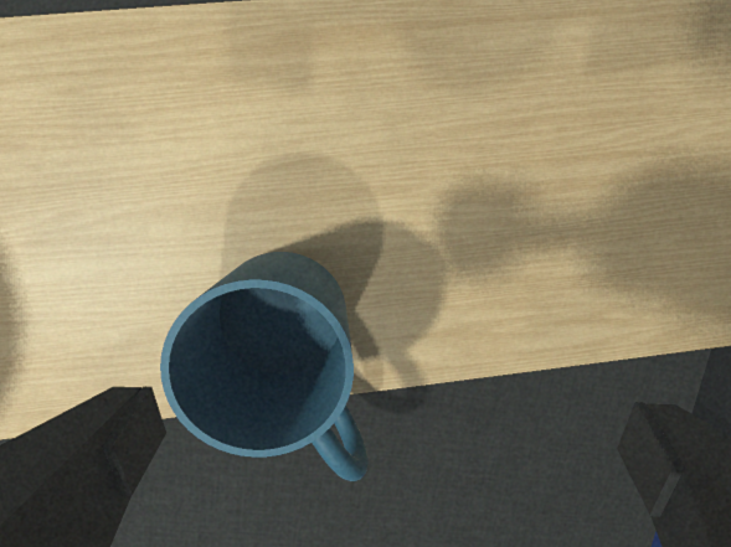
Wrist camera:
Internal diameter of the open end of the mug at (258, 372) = 3 inches
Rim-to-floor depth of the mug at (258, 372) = 3 inches
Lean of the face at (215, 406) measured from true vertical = 1°
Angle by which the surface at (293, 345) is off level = 0°
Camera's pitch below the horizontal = 77°
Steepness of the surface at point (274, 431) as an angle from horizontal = 89°
